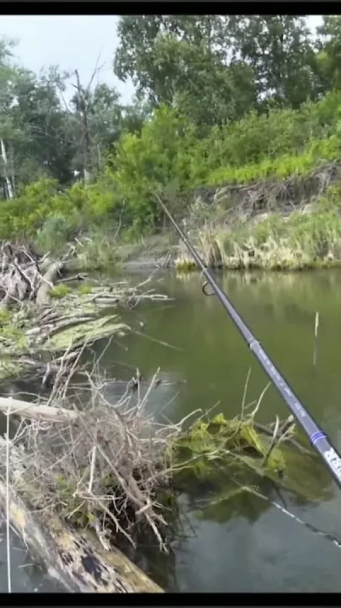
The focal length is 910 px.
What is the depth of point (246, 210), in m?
5.72
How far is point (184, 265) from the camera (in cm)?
553.4
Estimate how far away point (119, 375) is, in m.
5.00
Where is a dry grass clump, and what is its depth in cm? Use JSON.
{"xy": [98, 460], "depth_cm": 427.5}
